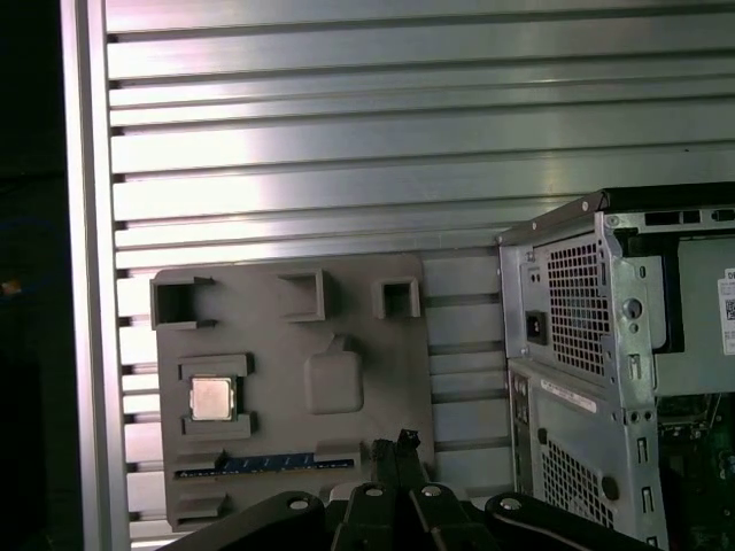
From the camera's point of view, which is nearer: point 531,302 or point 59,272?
point 531,302
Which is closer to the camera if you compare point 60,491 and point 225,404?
point 225,404
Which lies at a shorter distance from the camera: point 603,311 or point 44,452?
point 603,311
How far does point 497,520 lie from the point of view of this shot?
around 10 cm
